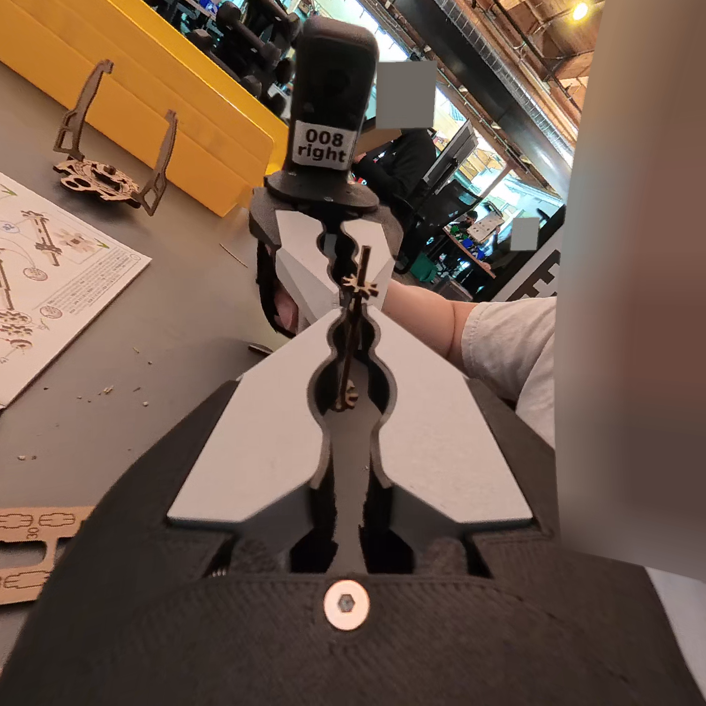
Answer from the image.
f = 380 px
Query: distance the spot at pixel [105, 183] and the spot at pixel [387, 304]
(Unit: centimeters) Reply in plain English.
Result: The distance of the spot at pixel [105, 183] from the spot at pixel [387, 304] is about 26.1 cm.
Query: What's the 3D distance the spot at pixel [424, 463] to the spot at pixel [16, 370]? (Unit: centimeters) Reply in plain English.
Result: The distance separating the spot at pixel [424, 463] and the spot at pixel [16, 370] is roughly 17.3 cm.
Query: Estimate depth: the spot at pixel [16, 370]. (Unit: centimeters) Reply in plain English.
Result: The distance between the lens and the spot at pixel [16, 370] is 15.7 cm.
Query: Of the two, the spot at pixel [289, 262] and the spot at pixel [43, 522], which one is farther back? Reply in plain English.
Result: Of the spot at pixel [289, 262] and the spot at pixel [43, 522], the camera is farther from the spot at pixel [289, 262].
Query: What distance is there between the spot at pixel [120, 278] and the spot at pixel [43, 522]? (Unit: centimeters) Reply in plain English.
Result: Between the spot at pixel [120, 278] and the spot at pixel [43, 522], the distance is 15.4 cm.
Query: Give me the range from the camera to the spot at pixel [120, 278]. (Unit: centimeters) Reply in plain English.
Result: Along the camera's viewing axis, the spot at pixel [120, 278] is 23.5 cm out.
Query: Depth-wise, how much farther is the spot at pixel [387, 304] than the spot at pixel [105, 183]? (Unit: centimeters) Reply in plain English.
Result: Seen from the camera, the spot at pixel [387, 304] lies further off than the spot at pixel [105, 183] by about 11.7 cm.
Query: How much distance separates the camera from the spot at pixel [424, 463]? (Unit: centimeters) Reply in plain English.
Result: Relative to the camera, the spot at pixel [424, 463] sits at a depth of 7.4 cm.
